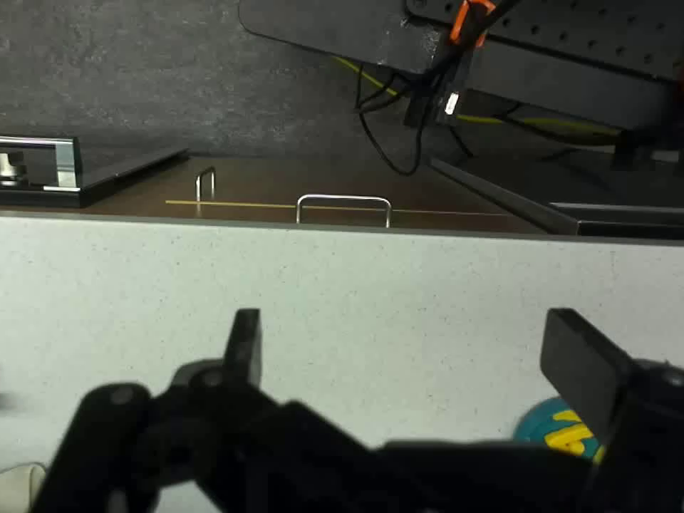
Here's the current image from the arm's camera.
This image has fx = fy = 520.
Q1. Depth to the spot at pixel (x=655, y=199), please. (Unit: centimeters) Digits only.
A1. 69.7

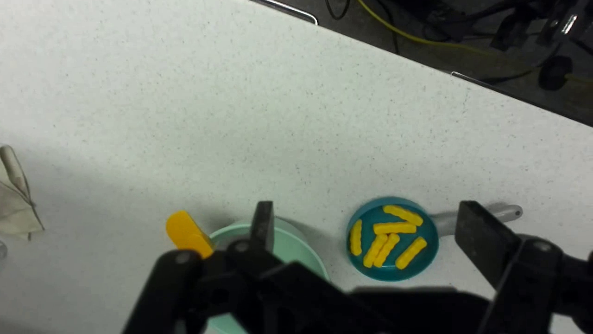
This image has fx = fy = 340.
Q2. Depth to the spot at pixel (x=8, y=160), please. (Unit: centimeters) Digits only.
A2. 46.4

